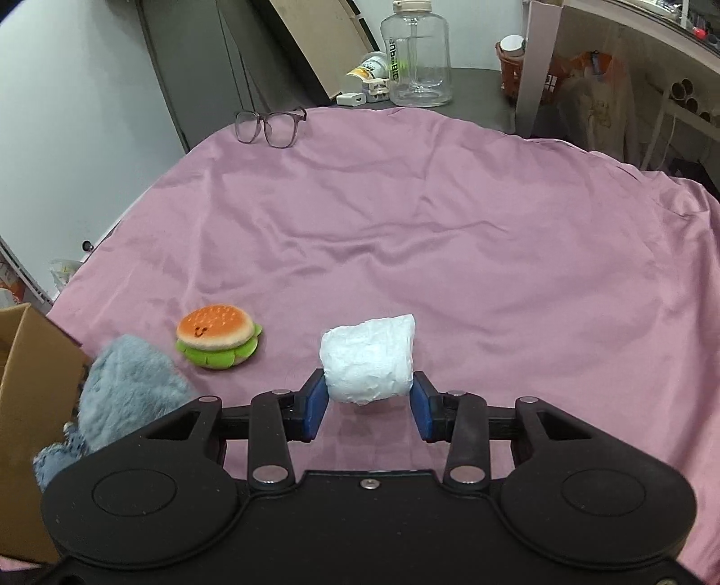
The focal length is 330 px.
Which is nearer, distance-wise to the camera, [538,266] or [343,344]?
[343,344]

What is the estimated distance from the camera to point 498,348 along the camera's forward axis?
0.655ft

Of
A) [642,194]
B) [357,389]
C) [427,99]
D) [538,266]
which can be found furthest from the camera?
[427,99]

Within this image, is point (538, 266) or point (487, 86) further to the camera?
point (487, 86)

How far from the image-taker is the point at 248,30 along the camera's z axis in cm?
46.0

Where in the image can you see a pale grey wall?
[81, 112]

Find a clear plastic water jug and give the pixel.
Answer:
(416, 59)

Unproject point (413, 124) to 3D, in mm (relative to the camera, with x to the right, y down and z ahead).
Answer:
(55, -219, 385)

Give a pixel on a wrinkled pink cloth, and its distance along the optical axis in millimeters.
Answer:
(450, 234), 269 millimeters

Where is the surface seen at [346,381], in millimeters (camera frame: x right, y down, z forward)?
(-9, 33, 128)

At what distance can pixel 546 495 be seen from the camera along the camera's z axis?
46 millimetres

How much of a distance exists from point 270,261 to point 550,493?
0.871ft

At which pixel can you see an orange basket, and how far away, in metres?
(510,72), 0.483 metres

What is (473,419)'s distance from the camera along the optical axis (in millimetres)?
81

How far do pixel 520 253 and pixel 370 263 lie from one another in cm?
12.0

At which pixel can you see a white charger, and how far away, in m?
[352,98], 0.564 m

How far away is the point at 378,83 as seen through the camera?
558mm

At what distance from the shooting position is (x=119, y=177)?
1.043 metres

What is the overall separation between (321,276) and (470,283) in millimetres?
113

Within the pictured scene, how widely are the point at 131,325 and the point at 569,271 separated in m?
0.380

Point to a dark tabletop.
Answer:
[473,90]

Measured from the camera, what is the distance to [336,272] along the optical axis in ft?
0.852

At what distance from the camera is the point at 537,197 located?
28.3 cm
